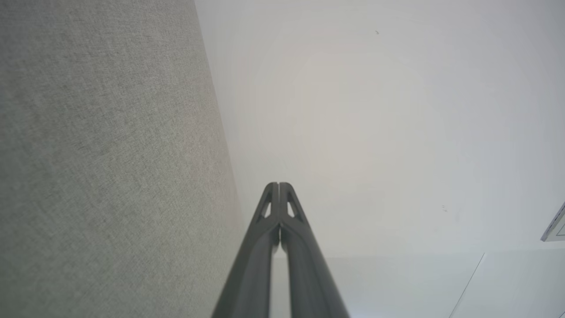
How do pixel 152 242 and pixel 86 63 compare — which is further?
pixel 152 242

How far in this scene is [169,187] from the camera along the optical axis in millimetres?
218

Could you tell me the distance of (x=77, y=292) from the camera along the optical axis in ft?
0.410

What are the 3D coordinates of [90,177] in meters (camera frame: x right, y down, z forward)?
(-0.129, 0.018, 0.139)

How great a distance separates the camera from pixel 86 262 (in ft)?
0.433

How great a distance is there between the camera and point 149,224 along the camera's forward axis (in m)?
0.188

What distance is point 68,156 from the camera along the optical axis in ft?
0.415

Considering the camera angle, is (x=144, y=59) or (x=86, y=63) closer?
(x=86, y=63)

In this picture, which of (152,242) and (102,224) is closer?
(102,224)

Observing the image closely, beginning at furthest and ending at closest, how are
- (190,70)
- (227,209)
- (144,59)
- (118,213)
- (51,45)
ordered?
(227,209)
(190,70)
(144,59)
(118,213)
(51,45)

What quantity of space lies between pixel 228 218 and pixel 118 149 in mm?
249

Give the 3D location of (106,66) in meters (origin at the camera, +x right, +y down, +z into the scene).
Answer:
(-0.132, -0.062, 0.156)

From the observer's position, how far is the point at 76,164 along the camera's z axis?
5.15 inches

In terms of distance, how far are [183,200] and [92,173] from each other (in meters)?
0.109

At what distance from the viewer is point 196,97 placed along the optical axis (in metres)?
0.298

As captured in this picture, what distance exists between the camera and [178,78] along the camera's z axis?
25.5cm

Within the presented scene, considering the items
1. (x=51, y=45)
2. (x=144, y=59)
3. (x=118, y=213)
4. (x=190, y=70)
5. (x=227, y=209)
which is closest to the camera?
(x=51, y=45)

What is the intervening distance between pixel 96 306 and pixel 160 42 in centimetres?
23.7

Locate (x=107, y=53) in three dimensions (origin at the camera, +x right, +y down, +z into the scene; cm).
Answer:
(-13.3, -7.3, 15.8)

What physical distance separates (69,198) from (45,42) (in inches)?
3.65

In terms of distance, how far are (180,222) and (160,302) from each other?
0.242 feet

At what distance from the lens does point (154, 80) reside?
211mm
